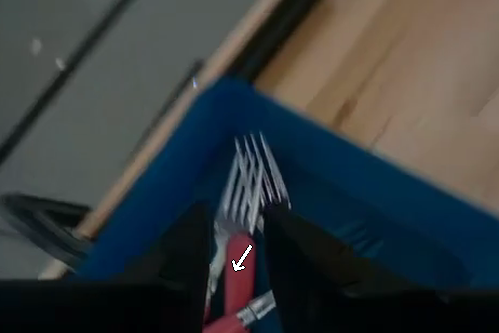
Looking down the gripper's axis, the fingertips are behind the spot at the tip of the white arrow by 8.5 centimeters.
